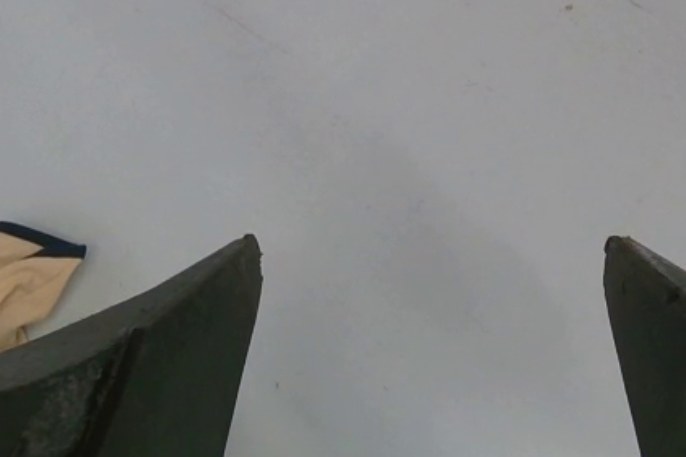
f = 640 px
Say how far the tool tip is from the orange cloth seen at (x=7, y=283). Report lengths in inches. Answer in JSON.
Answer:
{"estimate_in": 10.7}
